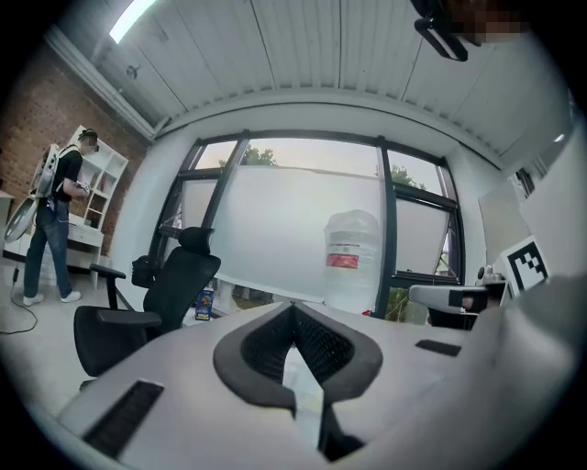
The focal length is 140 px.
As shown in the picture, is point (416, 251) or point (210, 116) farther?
point (210, 116)

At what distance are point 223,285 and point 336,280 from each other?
3.854 ft

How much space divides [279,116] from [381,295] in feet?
6.569

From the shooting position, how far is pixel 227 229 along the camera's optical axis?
4.200 feet

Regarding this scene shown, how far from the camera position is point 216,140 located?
1.568 m

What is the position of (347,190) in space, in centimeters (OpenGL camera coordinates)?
(49.1, 40.8, -117.8)

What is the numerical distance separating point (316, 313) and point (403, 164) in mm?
1784

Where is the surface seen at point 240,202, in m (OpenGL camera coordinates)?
(-0.523, 0.331, -1.317)

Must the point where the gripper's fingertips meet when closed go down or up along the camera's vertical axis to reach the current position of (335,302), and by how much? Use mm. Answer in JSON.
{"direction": "down", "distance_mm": 221}

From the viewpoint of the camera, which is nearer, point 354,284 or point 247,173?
point 354,284

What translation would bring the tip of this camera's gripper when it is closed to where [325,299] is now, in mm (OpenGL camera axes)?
(134, -231, -462)

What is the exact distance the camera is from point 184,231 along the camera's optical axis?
2.745 ft

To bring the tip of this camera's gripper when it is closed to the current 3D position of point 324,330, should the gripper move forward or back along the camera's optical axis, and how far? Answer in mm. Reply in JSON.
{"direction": "back", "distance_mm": 41}

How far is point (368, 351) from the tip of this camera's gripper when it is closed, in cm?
7.1

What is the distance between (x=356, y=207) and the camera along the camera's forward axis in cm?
113.1

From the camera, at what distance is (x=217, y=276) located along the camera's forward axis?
1.196 m

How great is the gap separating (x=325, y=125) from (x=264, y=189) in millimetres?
997

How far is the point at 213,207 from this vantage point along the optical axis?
128.4cm

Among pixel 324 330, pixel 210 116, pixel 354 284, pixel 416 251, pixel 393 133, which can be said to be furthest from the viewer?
pixel 210 116

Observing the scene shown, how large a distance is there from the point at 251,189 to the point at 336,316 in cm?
141.9

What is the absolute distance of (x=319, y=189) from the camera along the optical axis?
1.217 m

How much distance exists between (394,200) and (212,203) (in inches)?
68.32

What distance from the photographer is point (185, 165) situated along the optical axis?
60.01 inches

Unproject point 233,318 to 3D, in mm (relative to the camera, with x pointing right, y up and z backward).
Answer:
(-39, -55, -78)

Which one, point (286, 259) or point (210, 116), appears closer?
point (286, 259)

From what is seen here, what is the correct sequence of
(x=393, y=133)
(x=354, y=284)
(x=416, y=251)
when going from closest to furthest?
(x=354, y=284) → (x=416, y=251) → (x=393, y=133)

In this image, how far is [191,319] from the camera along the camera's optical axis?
2.866 ft
